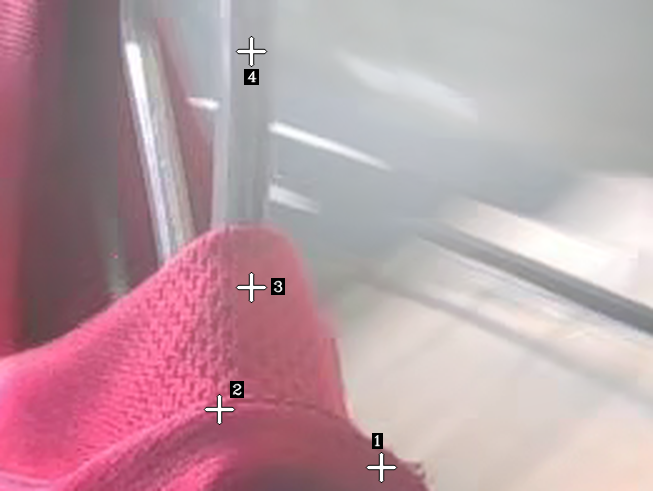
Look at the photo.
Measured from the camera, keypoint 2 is 7.7 centimetres away.
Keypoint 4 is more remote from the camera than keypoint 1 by 2.2 centimetres.
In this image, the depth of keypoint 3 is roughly 8.4 centimetres.
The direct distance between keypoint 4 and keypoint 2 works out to 4.1 centimetres.
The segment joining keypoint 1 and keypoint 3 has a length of 1.8 centimetres.
